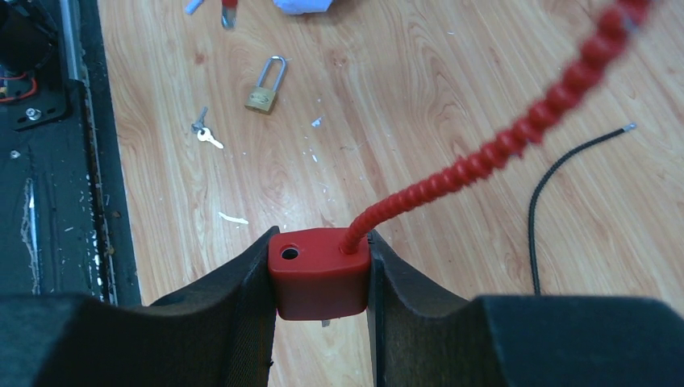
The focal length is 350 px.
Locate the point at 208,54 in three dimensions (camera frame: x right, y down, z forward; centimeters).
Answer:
(-16.0, -16.9, 42.5)

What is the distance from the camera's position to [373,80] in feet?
1.303

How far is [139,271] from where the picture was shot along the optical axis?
1.169 feet

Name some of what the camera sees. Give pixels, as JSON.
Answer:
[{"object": "black cable", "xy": [532, 210]}]

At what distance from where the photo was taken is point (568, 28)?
0.396 m

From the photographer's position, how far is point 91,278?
0.359 m

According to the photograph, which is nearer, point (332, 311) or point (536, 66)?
point (332, 311)

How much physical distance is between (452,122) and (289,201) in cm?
19.5

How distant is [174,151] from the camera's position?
15.41 inches

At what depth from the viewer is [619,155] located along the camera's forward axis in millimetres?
351

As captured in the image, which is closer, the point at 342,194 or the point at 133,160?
the point at 342,194

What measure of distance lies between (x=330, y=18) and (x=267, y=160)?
19.8 centimetres

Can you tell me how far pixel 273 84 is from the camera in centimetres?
40.6

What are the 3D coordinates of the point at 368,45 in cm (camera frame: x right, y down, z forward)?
(3.5, -17.3, 41.1)

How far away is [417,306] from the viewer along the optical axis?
6.9 centimetres

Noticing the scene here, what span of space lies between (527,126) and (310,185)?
0.320 m

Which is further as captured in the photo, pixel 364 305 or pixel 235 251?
pixel 235 251

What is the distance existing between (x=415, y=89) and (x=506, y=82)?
10.0 cm
